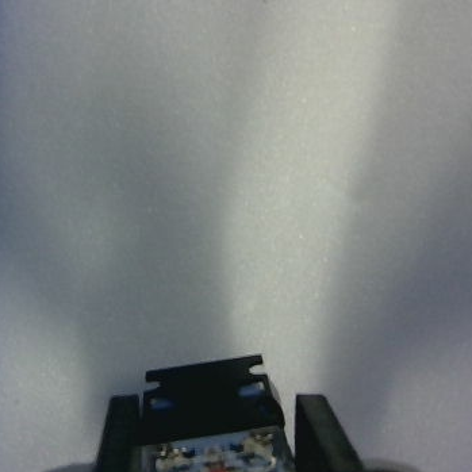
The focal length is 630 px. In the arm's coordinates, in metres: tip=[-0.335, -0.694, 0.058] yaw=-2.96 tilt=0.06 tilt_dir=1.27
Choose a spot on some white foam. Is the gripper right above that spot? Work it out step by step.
White foam: at (292, 130)
Going straight down, the gripper lands at: (217, 433)
Gap right in the picture ~ 0.023 m
Gap up in the picture ~ 0.076 m
Picture right, in the arm's axes = (cos(yaw), sin(yaw)) = (cos(-2.96), sin(-2.96)) = (-0.984, -0.181)
Picture up, in the arm's axes = (-sin(yaw), cos(yaw)) = (0.181, -0.984)
Move = gap right * picture right + gap up * picture up = 0.023 * (-0.984, -0.181) + 0.076 * (0.181, -0.984) = (-0.009, -0.079) m
Goal = tip + move = (-0.335, -0.694) + (-0.009, -0.079) = (-0.344, -0.773) m
Length of the move = sqrt((-0.009)**2 + (-0.079)**2) = 0.080 m
Lined up (within 0.02 m)? 0.080 >= 0.02, so no
